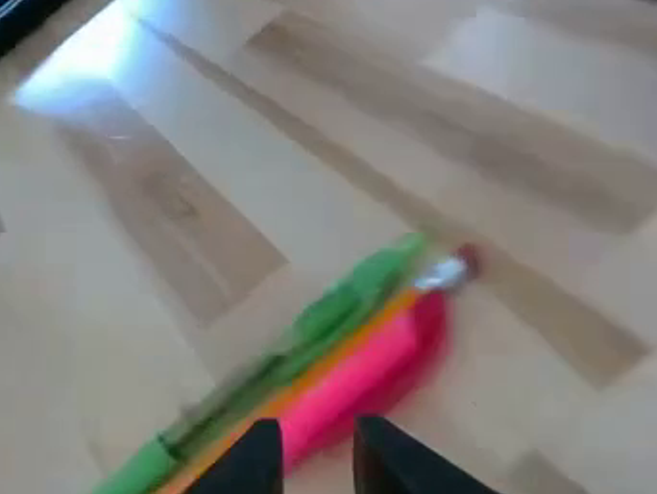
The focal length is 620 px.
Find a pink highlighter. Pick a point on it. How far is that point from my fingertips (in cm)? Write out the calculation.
Where the fingertips would meet: pixel (323, 448), depth ≈ 11.0 cm
Pink highlighter: pixel (369, 381), depth ≈ 15.9 cm
Ahead = object depth - fingertip depth = 15.9 - 11.0 = 4.9 cm
Right of the fingertips ≈ 1.6 cm
Down from the fingertips ≈ -0.8 cm
Total distance = √(ahead² + right² + down²) = √(4.9² + 1.6² + (-0.8)²) = 5.2 cm
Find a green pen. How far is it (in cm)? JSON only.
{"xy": [335, 314], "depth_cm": 17.8}
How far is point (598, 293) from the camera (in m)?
0.154
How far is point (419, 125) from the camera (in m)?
0.217
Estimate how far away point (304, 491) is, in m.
0.162
